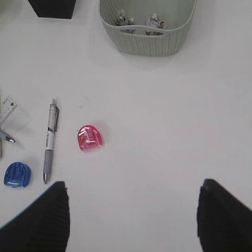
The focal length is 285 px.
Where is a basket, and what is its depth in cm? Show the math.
Location: (148, 44)
Edge pixels: (104, 28), (189, 28)
Apparent size = 189 - 104 = 85 px
Real size ≈ 13.5 cm
Distance from the camera = focal length * real size / apparent size = 285 * 13.5 / 85 = 45.3 cm
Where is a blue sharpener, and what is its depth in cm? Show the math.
Location: (17, 175)
Edge pixels: (17, 162), (17, 187)
Apparent size = 187 - 162 = 25 px
Real size ≈ 4.1 cm
Distance from the camera = focal length * real size / apparent size = 285 * 4.1 / 25 = 46.7 cm
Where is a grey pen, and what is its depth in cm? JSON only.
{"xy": [50, 140], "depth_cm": 48.2}
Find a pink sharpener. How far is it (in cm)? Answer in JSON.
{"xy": [90, 139], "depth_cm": 46.8}
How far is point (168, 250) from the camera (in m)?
0.418
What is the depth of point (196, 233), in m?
0.421
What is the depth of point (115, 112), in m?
0.497
